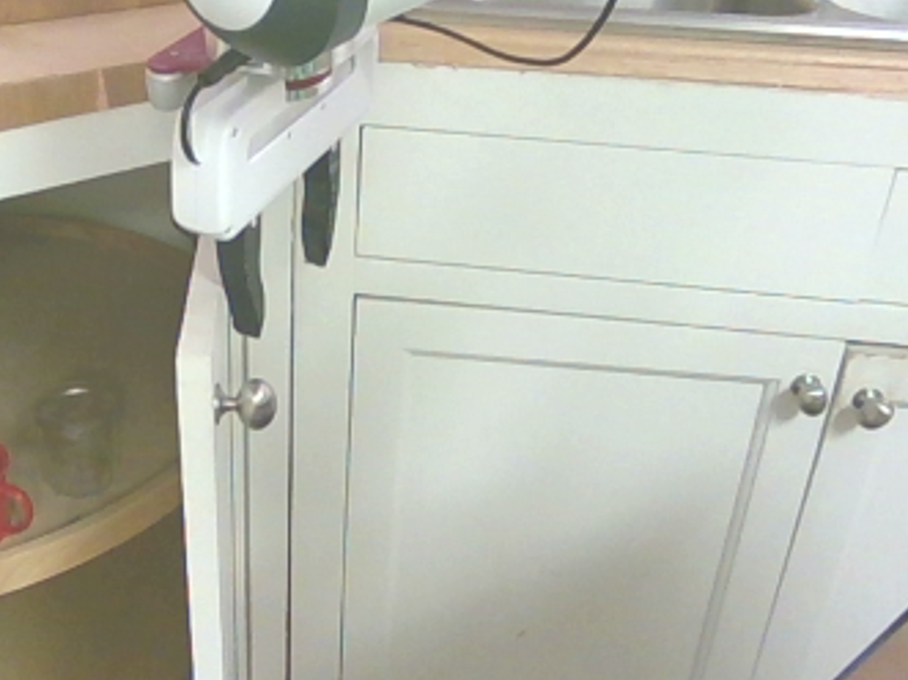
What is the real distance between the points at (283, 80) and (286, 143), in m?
0.04
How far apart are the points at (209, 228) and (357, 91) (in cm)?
17.1
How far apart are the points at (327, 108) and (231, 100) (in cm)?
10.9
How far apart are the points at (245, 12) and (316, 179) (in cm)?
27.3
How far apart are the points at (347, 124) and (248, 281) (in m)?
0.13
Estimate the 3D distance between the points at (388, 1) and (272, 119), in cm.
15.5
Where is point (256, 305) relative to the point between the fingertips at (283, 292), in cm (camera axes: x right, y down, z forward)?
-1.6, 0.8, -5.4
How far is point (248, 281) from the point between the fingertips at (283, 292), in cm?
7.0
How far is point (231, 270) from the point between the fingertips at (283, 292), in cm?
7.4
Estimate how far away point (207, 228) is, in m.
0.59
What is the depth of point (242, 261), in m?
0.65
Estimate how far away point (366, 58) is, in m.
0.69
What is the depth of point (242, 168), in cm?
59.1
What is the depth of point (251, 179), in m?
0.60
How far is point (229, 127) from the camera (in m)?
0.57
